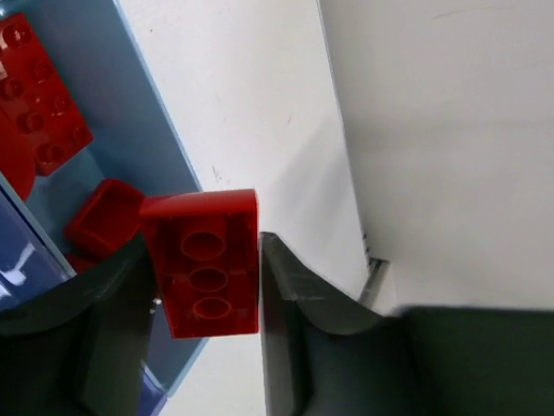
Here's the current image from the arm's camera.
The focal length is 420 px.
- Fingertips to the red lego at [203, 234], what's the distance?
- 2.8 cm.
